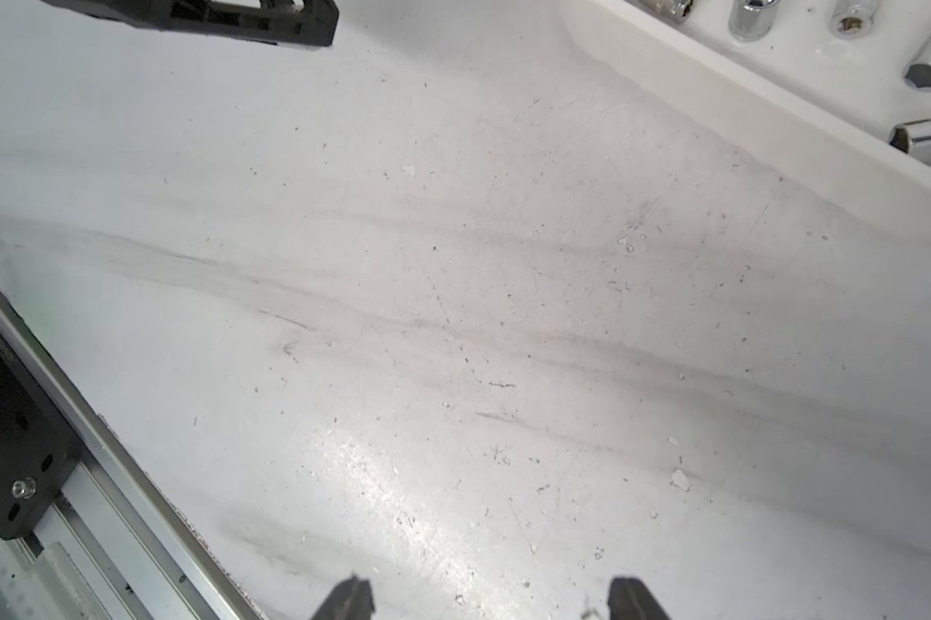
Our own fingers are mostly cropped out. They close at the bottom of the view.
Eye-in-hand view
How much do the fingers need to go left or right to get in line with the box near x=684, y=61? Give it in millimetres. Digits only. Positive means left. -72
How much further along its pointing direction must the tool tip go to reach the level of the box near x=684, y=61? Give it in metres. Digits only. 0.152
